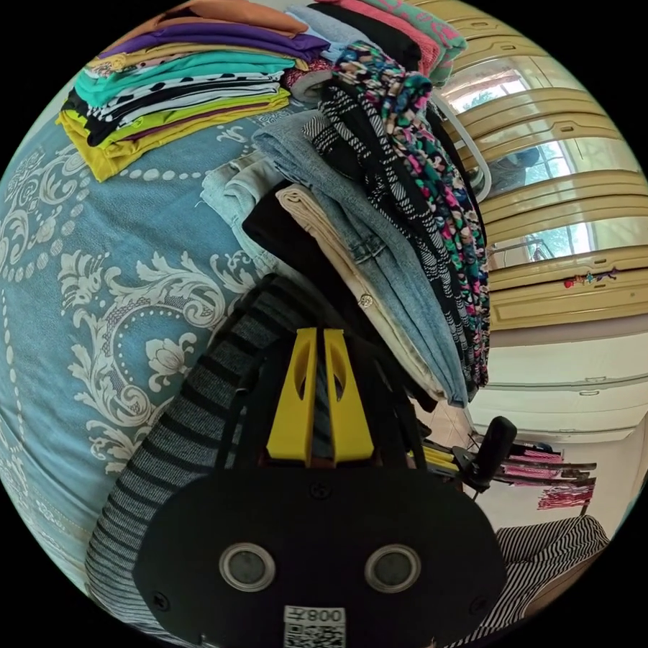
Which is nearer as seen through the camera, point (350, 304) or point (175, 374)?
point (175, 374)

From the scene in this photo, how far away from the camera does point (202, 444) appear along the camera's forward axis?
5.98 inches

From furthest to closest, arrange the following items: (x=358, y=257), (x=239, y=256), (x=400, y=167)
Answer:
(x=239, y=256) > (x=358, y=257) > (x=400, y=167)

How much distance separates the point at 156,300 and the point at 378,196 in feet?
0.775

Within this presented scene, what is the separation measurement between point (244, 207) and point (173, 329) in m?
0.149

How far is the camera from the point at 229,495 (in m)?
0.040

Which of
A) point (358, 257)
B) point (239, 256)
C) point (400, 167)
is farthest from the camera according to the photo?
point (239, 256)

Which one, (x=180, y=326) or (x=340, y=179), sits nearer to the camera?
(x=340, y=179)

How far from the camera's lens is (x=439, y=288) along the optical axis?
0.562 ft

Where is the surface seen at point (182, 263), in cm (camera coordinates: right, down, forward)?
(-16.3, -7.2, 19.5)

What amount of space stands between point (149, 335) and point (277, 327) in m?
0.144

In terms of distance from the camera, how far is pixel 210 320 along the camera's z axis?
20.6cm

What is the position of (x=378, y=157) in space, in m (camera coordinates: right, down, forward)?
(0.036, -0.110, 0.105)

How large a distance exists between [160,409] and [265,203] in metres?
0.246

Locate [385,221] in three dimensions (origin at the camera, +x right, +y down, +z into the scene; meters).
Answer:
(0.047, -0.079, 0.141)

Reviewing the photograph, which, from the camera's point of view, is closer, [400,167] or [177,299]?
[400,167]

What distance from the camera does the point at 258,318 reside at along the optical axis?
0.206 meters

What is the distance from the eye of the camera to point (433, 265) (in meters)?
0.156

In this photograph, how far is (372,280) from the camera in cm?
17.9

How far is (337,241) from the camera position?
184 mm

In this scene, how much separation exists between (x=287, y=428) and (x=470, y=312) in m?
0.209

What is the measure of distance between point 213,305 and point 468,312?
0.918 ft

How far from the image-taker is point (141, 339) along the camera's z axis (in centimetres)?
16.0
